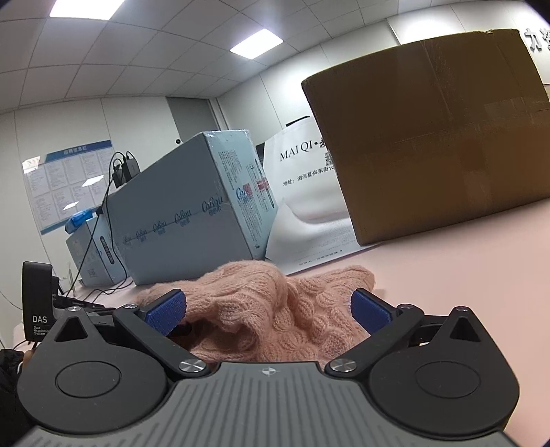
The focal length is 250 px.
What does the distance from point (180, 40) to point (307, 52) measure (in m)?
2.068

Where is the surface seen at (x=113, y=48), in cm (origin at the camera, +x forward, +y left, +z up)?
(169.5, 152.8, 179.6)

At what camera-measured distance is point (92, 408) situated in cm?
3.5

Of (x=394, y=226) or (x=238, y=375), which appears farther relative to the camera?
(x=394, y=226)

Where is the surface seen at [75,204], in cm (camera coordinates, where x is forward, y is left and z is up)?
(218.2, 207.1, 28.1)

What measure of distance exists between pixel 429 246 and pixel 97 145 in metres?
3.274

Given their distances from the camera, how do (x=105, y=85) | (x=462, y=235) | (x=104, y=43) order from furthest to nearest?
(x=105, y=85)
(x=104, y=43)
(x=462, y=235)

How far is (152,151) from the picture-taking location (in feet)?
10.162

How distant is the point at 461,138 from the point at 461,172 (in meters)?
0.038

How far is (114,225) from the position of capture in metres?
0.477

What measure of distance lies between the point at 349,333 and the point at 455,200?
209mm

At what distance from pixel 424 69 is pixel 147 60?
310.2cm

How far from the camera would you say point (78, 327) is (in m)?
0.069

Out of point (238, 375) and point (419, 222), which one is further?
point (419, 222)

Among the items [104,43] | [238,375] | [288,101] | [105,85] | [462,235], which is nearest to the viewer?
[238,375]

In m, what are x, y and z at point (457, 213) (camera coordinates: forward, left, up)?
(0.234, -0.218, 0.019)

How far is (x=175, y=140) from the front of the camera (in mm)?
3421

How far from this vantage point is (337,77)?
0.750 ft

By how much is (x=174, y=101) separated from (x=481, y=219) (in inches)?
164.34

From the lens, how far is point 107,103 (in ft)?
8.323

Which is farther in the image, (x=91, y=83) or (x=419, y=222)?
(x=91, y=83)

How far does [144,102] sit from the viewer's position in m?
3.012

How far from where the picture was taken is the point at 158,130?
319.0 cm
